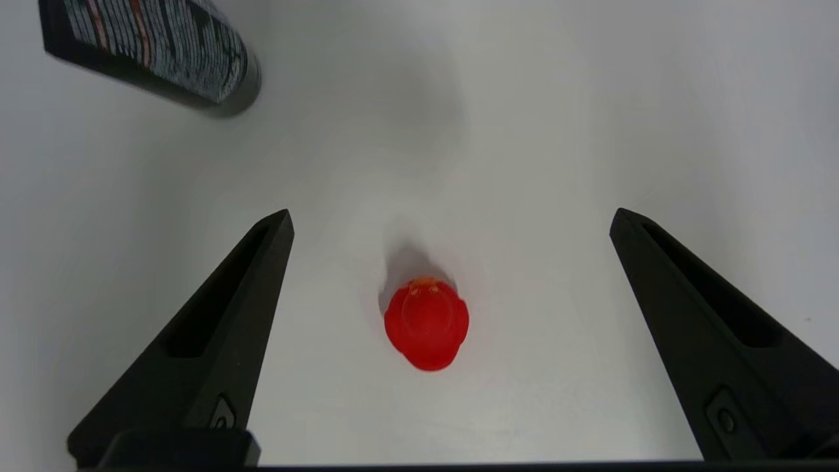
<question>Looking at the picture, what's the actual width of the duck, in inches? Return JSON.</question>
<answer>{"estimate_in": 1.9}</answer>
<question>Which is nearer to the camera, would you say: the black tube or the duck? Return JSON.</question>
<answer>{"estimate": "black tube"}</answer>
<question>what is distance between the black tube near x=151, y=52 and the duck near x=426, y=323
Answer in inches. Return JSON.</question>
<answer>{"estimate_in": 6.2}</answer>
